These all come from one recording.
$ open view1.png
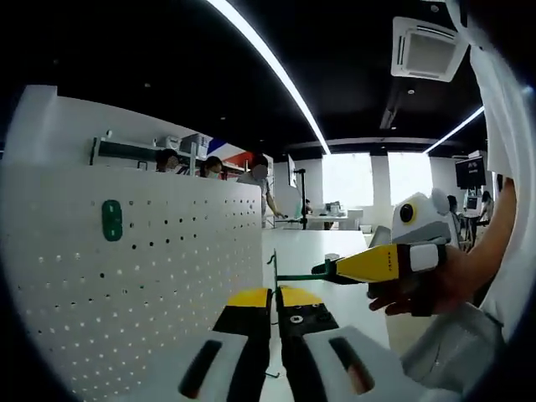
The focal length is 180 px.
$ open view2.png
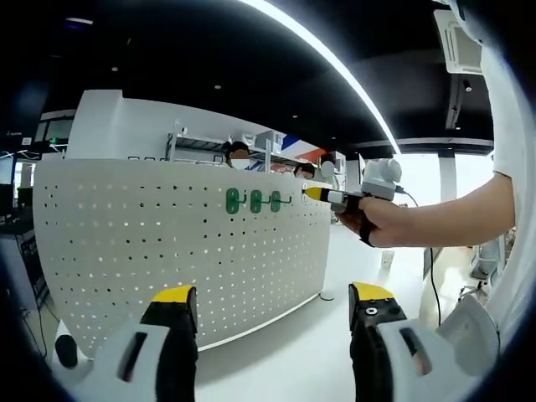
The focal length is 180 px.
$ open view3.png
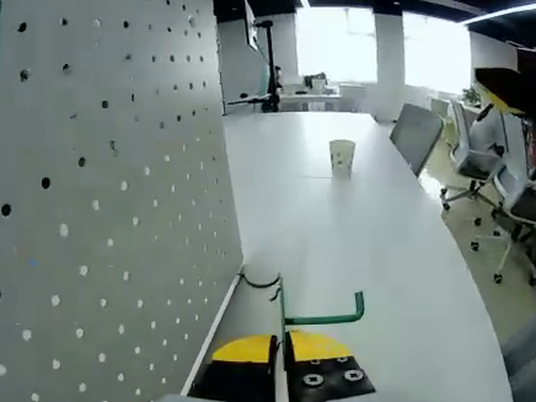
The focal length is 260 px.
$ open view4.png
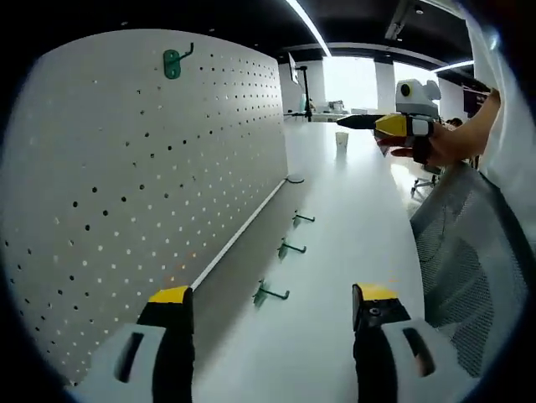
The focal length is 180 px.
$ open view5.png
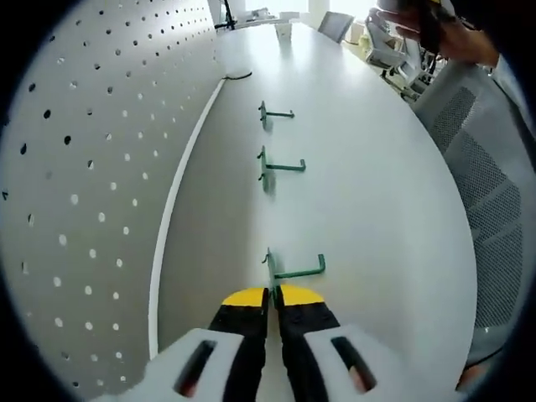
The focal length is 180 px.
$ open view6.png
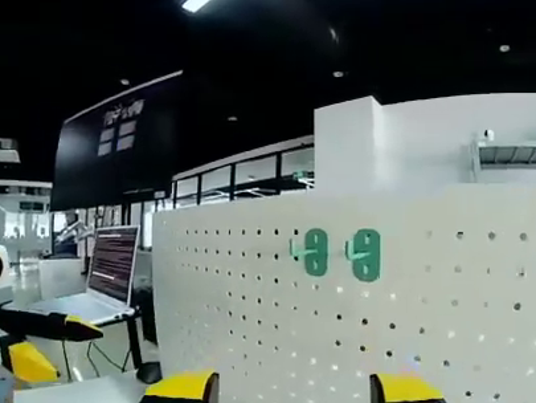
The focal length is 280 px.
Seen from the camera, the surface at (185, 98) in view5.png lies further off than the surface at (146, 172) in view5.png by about 5.2cm.
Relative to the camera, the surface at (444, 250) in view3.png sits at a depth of 35.7cm.
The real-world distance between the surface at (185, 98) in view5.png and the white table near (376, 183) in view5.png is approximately 24.1cm.
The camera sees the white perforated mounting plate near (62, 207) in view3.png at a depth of 10.1cm.
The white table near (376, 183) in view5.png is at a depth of 15.0cm.
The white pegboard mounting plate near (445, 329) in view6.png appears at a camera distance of 16.7cm.
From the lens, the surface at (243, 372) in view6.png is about 30.9cm away.
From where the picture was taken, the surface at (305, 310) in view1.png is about 7.1cm away.
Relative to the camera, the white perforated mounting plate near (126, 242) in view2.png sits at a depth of 18.6cm.
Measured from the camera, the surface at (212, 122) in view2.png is 270.3cm away.
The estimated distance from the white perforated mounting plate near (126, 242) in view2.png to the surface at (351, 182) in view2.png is 576.2cm.
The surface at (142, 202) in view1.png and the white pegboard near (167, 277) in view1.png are 10.5cm apart.
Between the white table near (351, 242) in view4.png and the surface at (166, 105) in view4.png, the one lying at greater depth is the white table near (351, 242) in view4.png.
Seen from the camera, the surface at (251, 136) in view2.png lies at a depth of 274.5cm.
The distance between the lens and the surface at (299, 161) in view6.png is 394.5cm.
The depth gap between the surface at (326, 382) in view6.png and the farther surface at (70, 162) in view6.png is 56.3cm.
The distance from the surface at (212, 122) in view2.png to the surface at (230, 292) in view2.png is 301.3cm.
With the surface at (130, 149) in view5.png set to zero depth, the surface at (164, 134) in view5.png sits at 4.4cm.
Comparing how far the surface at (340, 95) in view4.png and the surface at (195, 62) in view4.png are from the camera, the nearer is the surface at (195, 62) in view4.png.
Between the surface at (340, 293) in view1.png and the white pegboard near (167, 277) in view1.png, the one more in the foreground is the white pegboard near (167, 277) in view1.png.
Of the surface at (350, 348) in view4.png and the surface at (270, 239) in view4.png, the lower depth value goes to the surface at (350, 348) in view4.png.
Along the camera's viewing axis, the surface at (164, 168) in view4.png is 17.9cm out.
